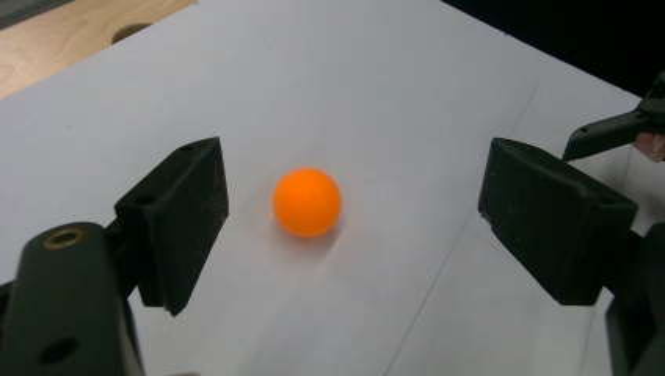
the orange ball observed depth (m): 0.18
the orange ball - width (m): 0.04
